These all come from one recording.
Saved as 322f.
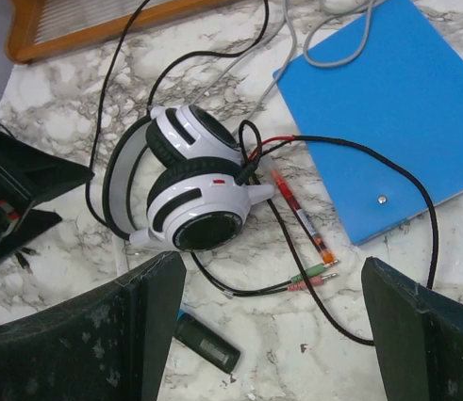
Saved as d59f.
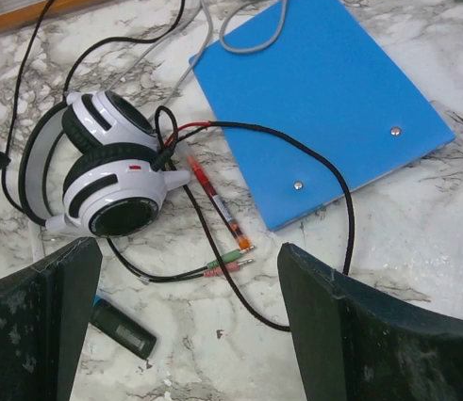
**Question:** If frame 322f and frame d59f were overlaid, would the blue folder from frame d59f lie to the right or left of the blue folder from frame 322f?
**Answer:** left

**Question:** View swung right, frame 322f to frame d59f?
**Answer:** yes

